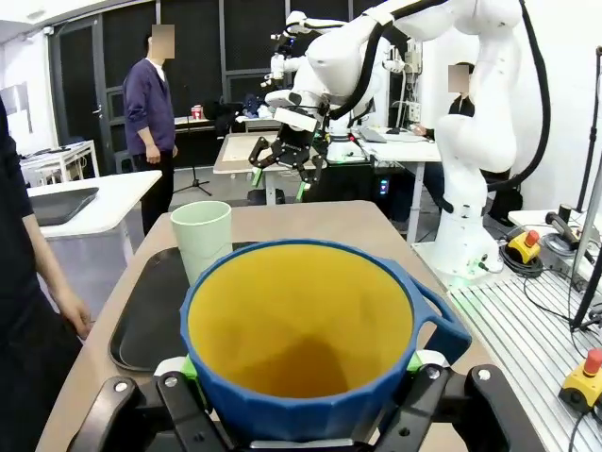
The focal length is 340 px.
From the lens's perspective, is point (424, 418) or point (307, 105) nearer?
point (424, 418)

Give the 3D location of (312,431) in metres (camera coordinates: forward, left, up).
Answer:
(0.080, -0.003, -0.055)

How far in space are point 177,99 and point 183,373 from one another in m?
4.615

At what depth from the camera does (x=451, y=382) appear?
9.1 centimetres

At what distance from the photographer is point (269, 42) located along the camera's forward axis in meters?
4.058

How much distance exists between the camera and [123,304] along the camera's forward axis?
523mm

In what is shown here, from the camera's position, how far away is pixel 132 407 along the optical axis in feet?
0.276

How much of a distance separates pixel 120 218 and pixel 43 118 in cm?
416.8

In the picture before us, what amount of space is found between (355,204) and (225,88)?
12.701ft

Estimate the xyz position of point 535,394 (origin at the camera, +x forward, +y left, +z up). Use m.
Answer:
(0.460, -0.425, -0.303)

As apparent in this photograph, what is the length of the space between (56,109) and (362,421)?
5189 millimetres

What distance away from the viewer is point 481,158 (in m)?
0.685

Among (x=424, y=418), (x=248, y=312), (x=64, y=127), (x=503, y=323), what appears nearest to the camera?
(x=424, y=418)

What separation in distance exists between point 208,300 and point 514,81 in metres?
0.839

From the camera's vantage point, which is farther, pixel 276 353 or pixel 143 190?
pixel 143 190

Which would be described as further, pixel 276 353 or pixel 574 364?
pixel 574 364

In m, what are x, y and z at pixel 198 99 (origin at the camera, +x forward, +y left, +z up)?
(4.165, 1.344, 1.666)

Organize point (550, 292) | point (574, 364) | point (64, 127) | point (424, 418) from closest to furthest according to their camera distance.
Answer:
point (424, 418)
point (574, 364)
point (550, 292)
point (64, 127)

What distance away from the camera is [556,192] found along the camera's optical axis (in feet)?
7.338

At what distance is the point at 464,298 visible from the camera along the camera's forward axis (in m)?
0.742

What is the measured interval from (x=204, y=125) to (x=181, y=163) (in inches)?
22.96

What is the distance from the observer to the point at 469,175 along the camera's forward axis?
0.756 metres

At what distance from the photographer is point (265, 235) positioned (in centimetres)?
76.0
